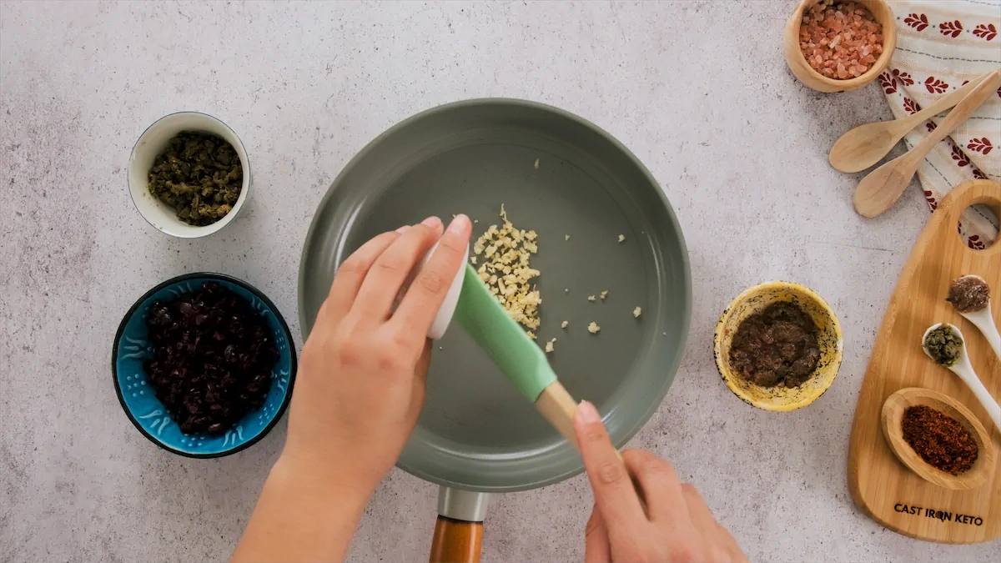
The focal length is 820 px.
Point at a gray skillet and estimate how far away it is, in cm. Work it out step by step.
Position in the image: (571, 269)
Endpoints: (457, 104), (580, 468)
Size in the image = √((580 − 457)² + (468 − 104)²) = 384 px
Physical size ≈ 26.6 cm
Distance from the camera = focal length × physical size / size in the image = 820 × 26.6 / 384 = 56.8 cm
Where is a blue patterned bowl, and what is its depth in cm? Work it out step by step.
Position in the image: (151, 404)
Endpoints: (111, 359), (291, 391)
Size in the image = √((291 − 111)² + (391 − 359)²) = 183 px
Physical size ≈ 12.3 cm
Distance from the camera = focal length × physical size / size in the image = 820 × 12.3 / 183 = 55.1 cm
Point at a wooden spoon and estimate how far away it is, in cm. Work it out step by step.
Position in the image: (887, 133)
Endpoints: (832, 163), (988, 75)
Size in the image = √((988 − 832)² + (163 − 75)²) = 179 px
Physical size ≈ 13.1 cm
Distance from the camera = focal length × physical size / size in the image = 820 × 13.1 / 179 = 60.0 cm
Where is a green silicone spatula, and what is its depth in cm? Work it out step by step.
Position in the image: (515, 353)
Endpoints: (462, 277), (576, 444)
Size in the image = √((576 − 462)² + (444 − 277)²) = 202 px
Physical size ≈ 11.6 cm
Distance from the camera = focal length × physical size / size in the image = 820 × 11.6 / 202 = 47.1 cm
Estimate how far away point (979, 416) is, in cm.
59.9
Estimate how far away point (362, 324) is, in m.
0.442
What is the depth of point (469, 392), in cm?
56.8
